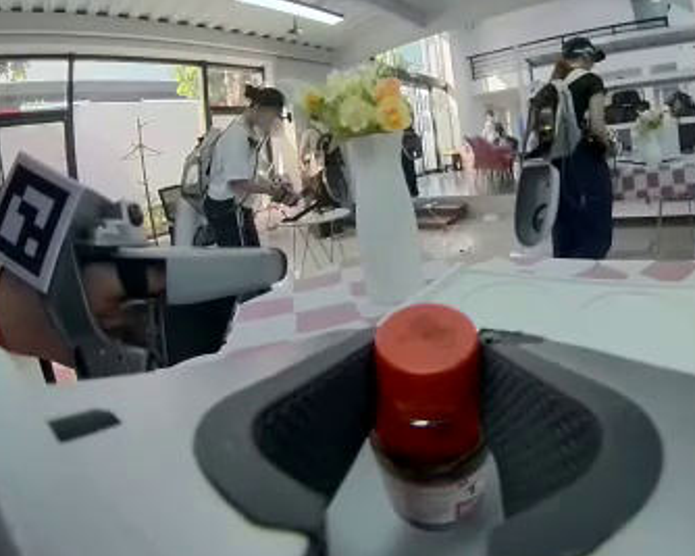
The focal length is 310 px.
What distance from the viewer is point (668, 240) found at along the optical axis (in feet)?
6.025

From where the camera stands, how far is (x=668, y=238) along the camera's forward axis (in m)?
1.861

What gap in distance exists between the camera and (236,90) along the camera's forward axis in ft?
13.156

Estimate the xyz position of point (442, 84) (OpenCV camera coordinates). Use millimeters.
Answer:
(1545, -3274, 4501)

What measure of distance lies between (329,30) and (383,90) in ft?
14.807

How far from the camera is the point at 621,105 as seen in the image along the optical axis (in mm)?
2153

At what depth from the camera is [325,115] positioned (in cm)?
41.5

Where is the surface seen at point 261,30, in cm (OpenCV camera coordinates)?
(-138.0, -320.1, 344.9)

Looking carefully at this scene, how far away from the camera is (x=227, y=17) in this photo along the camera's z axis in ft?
9.785

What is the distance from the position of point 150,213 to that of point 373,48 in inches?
143.63

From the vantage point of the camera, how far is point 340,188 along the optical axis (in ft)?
12.776

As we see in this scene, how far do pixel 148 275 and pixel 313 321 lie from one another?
0.288 metres

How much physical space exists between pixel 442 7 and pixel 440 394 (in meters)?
4.548

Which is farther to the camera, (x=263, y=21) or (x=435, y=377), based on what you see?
(x=263, y=21)

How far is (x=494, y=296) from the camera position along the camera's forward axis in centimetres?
26.3

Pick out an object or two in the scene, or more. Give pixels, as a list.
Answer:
- small bottle (431, 457)

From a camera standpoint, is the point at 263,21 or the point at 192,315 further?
the point at 263,21

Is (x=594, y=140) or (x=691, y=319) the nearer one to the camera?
(x=691, y=319)
